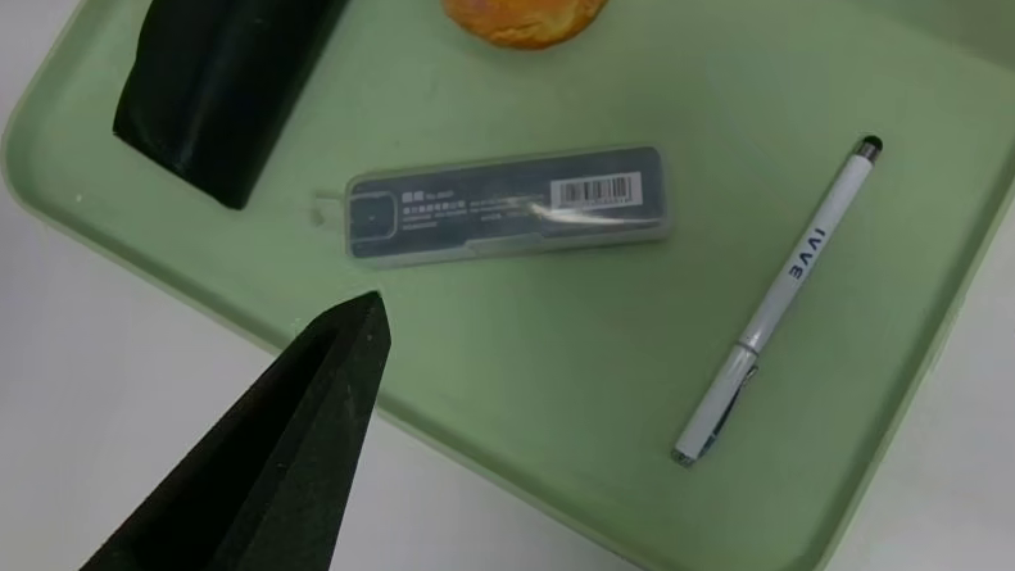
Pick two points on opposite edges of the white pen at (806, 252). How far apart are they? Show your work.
Real span: about 13.9 cm
Endpoints: (682, 463), (875, 137)
Span in pixels = sqrt((875 - 682)^2 + (463 - 137)^2) = 379 px
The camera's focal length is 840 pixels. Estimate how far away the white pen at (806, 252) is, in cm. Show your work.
Distance from the camera = focal length * real span / span in pixels = 840 * 13.9 / 379 = 30.8 cm
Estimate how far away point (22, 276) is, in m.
0.356
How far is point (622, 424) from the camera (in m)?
0.310
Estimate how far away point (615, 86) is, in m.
0.331
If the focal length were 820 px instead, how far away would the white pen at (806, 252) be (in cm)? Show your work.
Distance from the camera = focal length * real span / span in pixels = 820 * 13.9 / 379 = 30.1 cm
